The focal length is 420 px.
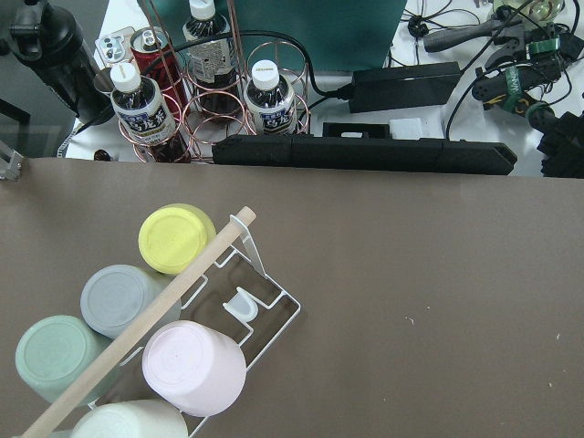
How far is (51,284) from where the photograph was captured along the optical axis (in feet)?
1.669

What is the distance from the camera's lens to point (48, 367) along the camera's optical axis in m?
0.324

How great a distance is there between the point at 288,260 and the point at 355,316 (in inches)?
4.03

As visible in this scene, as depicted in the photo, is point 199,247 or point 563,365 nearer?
point 199,247

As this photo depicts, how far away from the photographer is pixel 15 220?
0.541 metres

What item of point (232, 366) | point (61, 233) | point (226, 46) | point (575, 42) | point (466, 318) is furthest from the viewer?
point (575, 42)

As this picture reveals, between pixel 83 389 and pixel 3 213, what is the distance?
35.0 cm

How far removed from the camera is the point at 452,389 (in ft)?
1.509

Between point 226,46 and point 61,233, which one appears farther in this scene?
point 226,46

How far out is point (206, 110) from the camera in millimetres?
657

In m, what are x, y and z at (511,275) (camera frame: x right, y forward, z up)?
(0.261, 0.506, -0.064)

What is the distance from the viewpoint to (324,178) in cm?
55.8

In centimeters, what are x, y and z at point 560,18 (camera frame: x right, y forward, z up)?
(49.9, 78.3, 37.7)

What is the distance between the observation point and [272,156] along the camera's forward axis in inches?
21.72

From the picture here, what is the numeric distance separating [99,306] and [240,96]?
1.409 feet

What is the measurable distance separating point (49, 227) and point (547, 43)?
2.468ft

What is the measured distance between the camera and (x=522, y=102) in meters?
0.672

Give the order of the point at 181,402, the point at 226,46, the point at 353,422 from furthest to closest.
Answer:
the point at 226,46 > the point at 353,422 > the point at 181,402

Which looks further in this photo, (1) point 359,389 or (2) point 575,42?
(2) point 575,42

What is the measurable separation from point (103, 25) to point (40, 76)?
26.1cm

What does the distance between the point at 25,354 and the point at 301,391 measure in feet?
0.880

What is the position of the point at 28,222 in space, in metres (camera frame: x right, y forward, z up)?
(-0.336, 0.539, -0.001)

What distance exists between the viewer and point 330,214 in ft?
1.766
